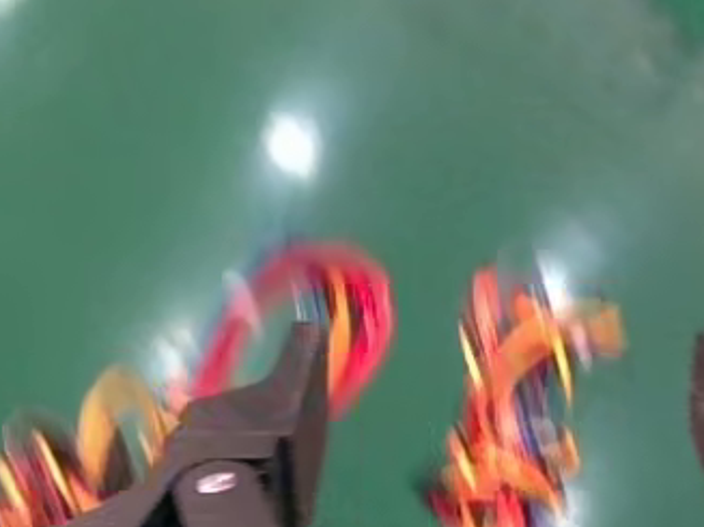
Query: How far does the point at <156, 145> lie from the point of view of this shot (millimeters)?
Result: Estimated at 1629 millimeters.
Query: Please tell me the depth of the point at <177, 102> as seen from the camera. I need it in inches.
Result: The camera is 67.7 inches from the point at <177, 102>.
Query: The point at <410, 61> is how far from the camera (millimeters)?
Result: The depth is 2081 millimeters.
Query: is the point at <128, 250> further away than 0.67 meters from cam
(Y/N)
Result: Y
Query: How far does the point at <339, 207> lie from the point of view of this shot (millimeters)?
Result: Depth: 1693 millimeters.
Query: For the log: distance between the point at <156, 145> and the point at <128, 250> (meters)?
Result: Close to 0.242 meters.
